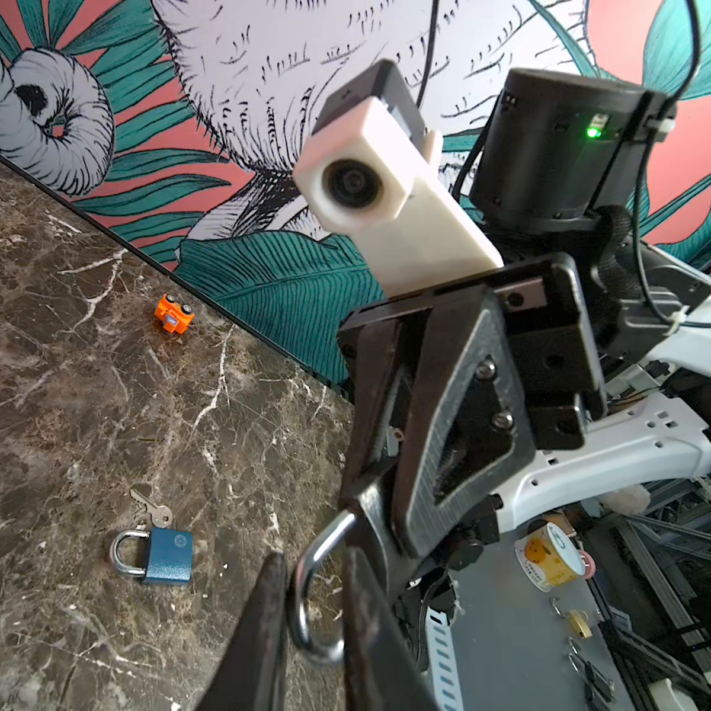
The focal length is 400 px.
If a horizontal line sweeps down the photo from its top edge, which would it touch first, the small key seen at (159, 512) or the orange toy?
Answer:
the orange toy
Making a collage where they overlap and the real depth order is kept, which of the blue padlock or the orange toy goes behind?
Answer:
the orange toy
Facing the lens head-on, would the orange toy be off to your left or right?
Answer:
right
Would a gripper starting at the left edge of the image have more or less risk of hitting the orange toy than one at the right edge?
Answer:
more
